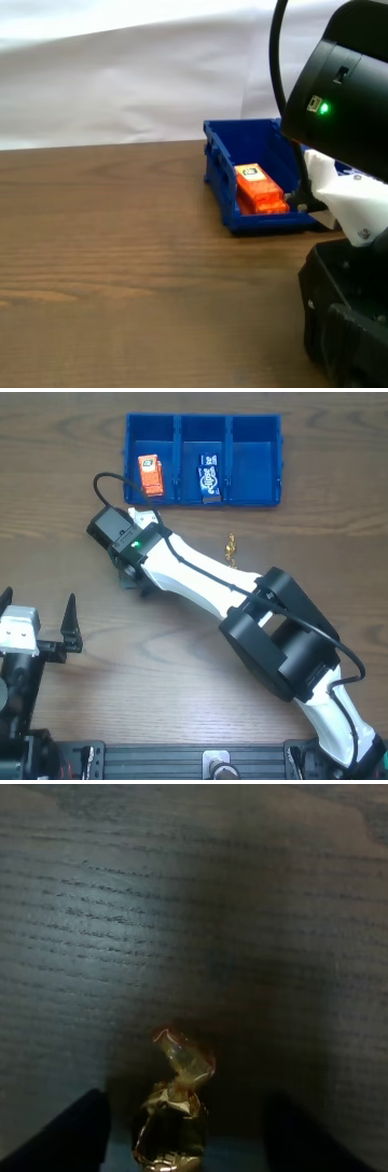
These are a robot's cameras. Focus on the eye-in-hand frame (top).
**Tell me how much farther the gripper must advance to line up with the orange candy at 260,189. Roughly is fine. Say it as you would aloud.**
twenty-nine centimetres

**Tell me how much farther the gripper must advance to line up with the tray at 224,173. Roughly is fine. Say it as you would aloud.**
thirty centimetres

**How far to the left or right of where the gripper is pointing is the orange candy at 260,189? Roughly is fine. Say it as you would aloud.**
eleven centimetres to the right

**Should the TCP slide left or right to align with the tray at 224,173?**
right

